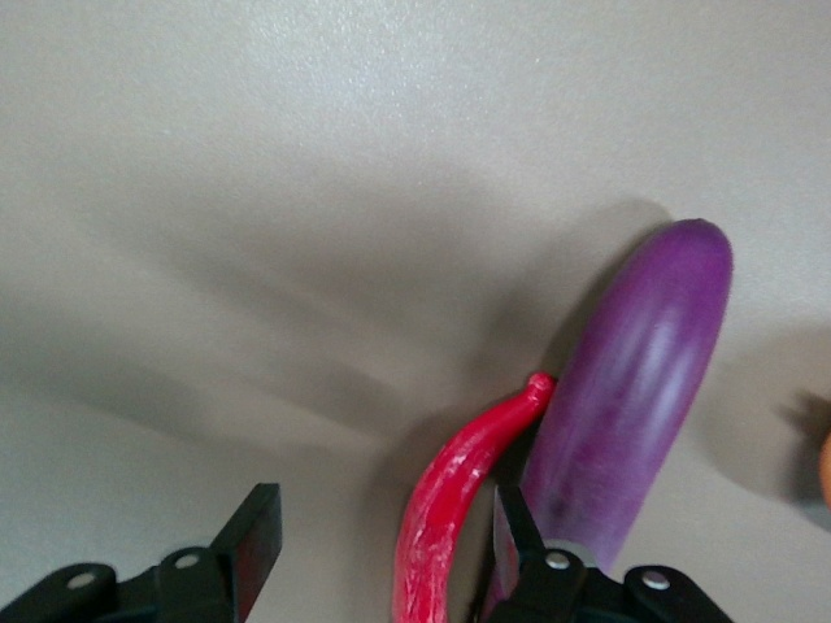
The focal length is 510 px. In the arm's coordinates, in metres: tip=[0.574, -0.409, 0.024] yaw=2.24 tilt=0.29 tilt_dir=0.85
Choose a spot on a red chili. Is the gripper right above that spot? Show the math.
Red chili: pixel (448, 486)
Spot straight below the gripper: (387, 443)
Offset right in the image ≈ 0.022 m
Offset up in the image ≈ -0.003 m
Image right, in the arm's axes = (cos(yaw), sin(yaw)) = (cos(2.24), sin(2.24)) = (-0.620, 0.784)
Image up, in the arm's axes = (-sin(yaw), cos(yaw)) = (-0.784, -0.620)
Move = offset right × image right + offset up × image up = 0.022 × (-0.620, 0.784) + (-0.003) × (-0.784, -0.620) = (-0.011, 0.019) m
Goal = tip + move = (0.574, -0.409) + (-0.011, 0.019) = (0.563, -0.390) m
Distance to move = √((-0.011)² + 0.019²) = 0.022 m
Lined up (within 0.02 m)? 0.022 ≥ 0.02, so no
